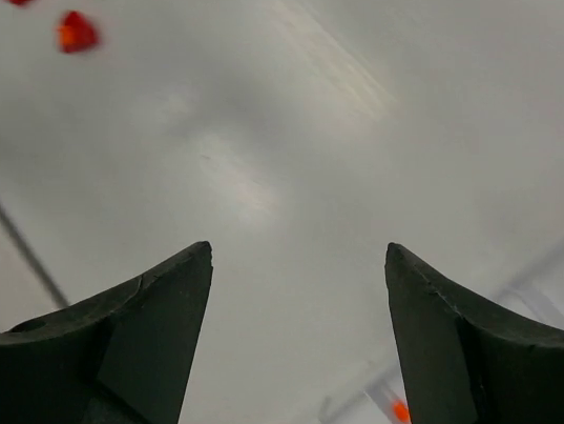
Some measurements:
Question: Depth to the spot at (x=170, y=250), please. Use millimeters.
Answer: 465 mm.

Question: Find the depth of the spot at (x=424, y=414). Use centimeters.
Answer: 9.8 cm.

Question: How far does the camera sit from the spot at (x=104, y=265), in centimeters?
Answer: 49.4 cm.

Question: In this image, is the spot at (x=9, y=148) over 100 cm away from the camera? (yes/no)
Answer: No.

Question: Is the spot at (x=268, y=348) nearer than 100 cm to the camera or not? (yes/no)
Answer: Yes.

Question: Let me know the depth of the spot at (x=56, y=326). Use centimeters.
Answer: 7.8 cm.

